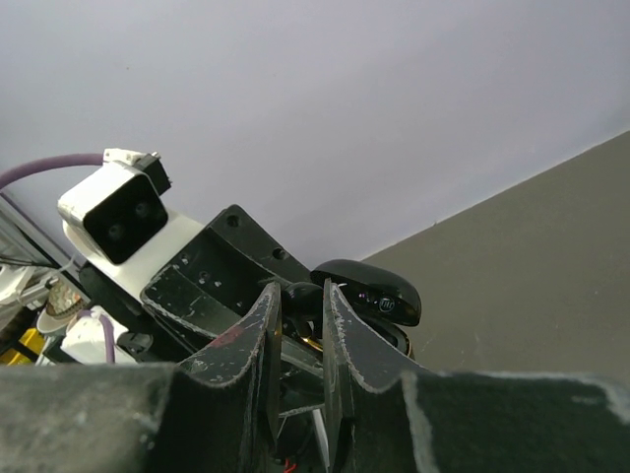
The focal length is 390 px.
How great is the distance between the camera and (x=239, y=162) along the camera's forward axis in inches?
23.41

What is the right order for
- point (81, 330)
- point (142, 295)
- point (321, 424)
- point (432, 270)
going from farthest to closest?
point (432, 270) → point (321, 424) → point (81, 330) → point (142, 295)

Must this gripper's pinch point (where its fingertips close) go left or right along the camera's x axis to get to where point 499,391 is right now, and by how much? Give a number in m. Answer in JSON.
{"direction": "right", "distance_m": 0.020}

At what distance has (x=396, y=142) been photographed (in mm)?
631

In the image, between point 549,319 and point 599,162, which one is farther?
point 599,162

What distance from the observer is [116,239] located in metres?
0.198

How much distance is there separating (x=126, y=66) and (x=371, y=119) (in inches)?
13.81

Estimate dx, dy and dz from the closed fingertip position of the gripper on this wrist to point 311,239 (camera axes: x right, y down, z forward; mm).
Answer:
(-2, -20, 557)

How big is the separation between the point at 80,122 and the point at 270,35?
28.3 centimetres

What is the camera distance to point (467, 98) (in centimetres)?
61.4

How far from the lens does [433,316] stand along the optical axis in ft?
1.757

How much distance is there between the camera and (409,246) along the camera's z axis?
0.657m

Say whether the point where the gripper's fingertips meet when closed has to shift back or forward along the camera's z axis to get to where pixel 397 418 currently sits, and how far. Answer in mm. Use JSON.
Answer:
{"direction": "back", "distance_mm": 111}

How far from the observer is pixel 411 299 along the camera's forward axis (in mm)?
151

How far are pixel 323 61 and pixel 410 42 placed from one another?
0.429 ft

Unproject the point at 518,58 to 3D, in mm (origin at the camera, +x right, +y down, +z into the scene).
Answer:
(318, -283, 596)

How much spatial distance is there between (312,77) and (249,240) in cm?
40.8

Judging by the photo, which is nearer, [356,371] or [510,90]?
[356,371]

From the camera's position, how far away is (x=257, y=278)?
218 millimetres

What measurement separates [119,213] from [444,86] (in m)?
0.550

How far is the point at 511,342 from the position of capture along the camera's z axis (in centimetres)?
46.4

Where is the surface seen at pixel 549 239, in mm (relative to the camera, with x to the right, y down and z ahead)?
(339, 0, 552)

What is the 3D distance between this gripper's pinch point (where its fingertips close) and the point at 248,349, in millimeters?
65

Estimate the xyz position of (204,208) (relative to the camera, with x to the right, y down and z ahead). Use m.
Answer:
(-0.179, -0.051, 0.626)

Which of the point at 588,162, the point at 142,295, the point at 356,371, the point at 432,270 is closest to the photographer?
the point at 356,371

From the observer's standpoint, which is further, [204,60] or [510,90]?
[510,90]

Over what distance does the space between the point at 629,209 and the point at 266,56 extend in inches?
21.61
